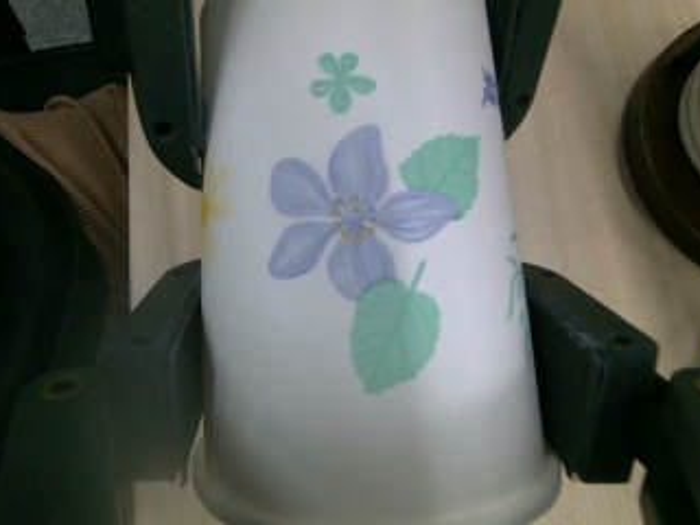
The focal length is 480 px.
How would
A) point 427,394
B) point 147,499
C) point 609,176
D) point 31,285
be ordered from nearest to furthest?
point 427,394 → point 147,499 → point 609,176 → point 31,285

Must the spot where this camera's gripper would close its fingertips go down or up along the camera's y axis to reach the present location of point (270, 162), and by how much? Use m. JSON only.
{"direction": "up", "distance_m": 0.021}

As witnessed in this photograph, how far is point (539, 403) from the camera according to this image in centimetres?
7.6

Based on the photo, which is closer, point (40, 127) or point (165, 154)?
point (165, 154)

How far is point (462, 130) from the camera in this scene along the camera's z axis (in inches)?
2.45

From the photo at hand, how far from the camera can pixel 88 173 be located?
27.2 cm

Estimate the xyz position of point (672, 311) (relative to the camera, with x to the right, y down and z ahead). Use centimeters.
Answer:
(10.7, 1.6, 16.7)

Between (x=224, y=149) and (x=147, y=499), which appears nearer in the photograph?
(x=224, y=149)

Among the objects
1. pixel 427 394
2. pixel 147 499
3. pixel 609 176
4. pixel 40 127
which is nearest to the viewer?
pixel 427 394

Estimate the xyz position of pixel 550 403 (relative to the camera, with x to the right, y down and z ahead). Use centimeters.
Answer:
(3.0, 2.1, 7.3)

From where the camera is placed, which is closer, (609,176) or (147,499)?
(147,499)

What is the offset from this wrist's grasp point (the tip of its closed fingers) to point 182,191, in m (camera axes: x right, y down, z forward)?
(-0.062, -0.035, 0.058)

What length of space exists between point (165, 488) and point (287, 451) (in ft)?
0.374

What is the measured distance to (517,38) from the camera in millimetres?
93

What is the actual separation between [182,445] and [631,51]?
0.210 meters

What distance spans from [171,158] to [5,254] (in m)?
0.213

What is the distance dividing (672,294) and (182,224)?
6.73 inches

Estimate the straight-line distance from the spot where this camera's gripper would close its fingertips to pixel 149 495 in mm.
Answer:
97

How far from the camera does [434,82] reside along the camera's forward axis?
6.1 cm

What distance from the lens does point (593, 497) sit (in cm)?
14.9

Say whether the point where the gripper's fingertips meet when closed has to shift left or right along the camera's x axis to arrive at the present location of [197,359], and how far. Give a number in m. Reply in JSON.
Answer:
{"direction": "left", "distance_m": 0.024}

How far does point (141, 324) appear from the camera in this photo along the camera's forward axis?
0.218 feet

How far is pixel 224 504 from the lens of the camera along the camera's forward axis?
6.2cm

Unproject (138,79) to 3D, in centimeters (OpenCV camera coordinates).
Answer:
(-3.2, -2.8, 6.9)

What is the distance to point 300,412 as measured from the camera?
0.187 ft

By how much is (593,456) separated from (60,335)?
0.234 m

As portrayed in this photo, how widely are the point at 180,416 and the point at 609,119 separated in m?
0.184
